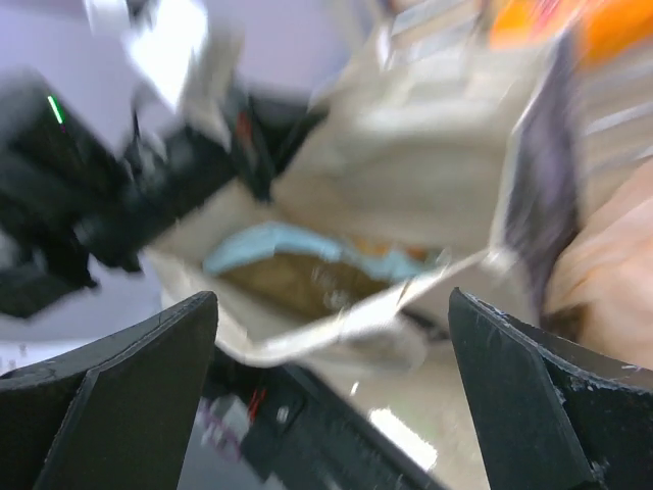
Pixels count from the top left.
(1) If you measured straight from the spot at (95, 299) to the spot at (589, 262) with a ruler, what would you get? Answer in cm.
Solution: 72.4
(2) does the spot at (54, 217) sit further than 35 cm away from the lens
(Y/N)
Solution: N
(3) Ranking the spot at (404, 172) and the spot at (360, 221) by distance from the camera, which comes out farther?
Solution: spot at (360, 221)
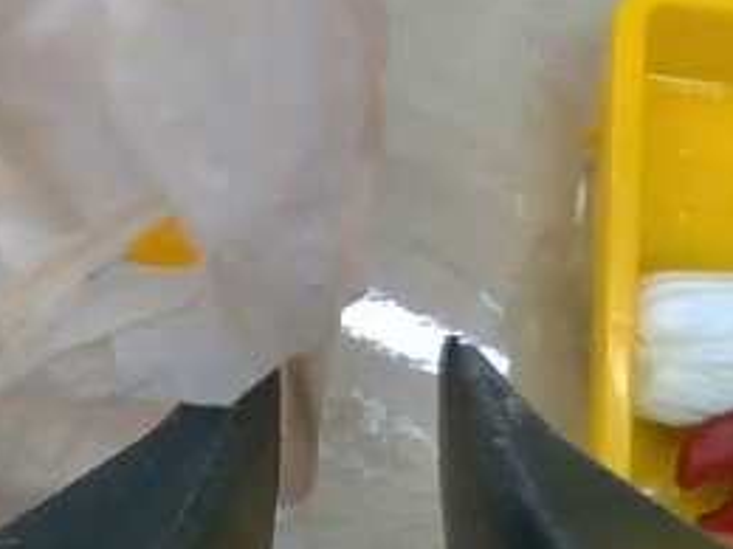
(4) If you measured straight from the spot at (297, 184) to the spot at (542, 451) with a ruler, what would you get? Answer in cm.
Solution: 4.0
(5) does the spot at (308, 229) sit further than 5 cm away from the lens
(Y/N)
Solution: Y
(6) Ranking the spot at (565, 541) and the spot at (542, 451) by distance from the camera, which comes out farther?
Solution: spot at (542, 451)
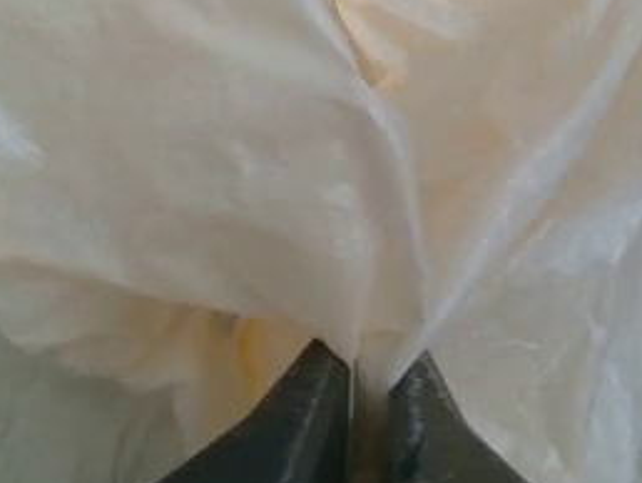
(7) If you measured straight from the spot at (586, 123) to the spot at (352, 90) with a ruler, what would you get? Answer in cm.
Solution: 4.3
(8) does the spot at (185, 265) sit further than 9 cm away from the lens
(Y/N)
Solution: Y
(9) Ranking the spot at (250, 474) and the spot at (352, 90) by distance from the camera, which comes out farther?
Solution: spot at (352, 90)
